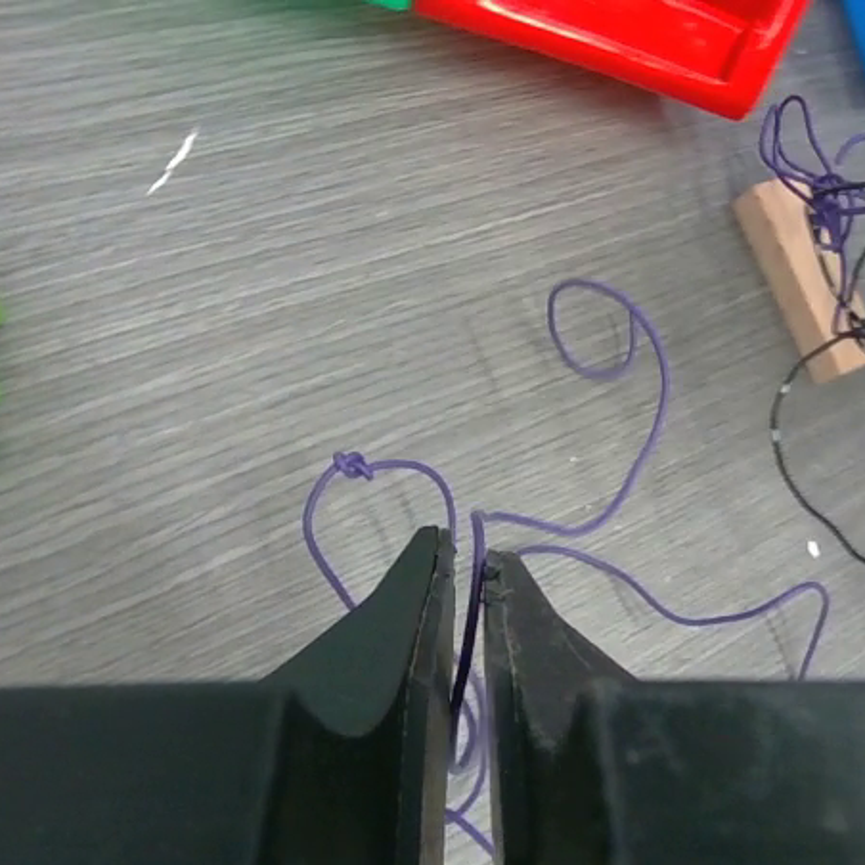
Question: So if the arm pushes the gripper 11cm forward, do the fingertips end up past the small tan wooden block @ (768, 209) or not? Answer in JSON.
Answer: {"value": false}

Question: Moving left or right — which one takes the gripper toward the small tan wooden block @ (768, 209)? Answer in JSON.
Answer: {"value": "right"}

